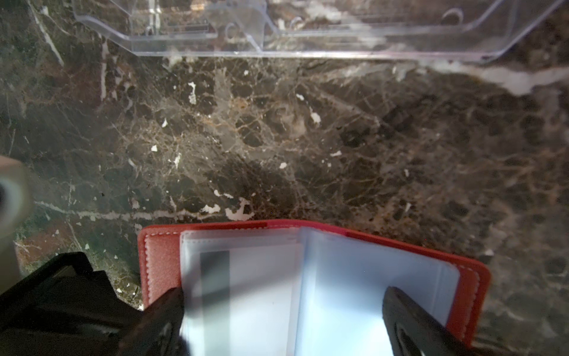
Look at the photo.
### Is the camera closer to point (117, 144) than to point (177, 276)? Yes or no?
No

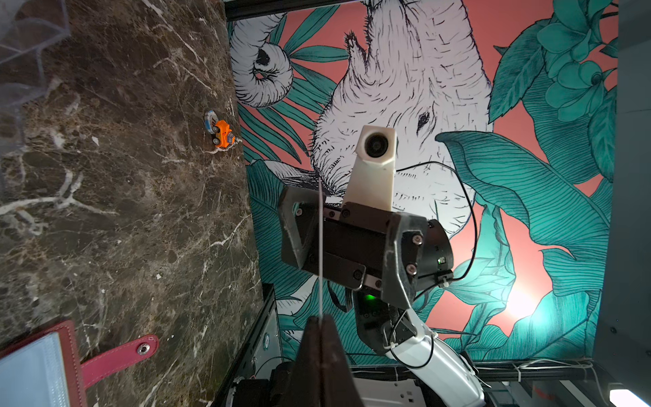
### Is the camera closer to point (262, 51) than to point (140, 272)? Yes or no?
No

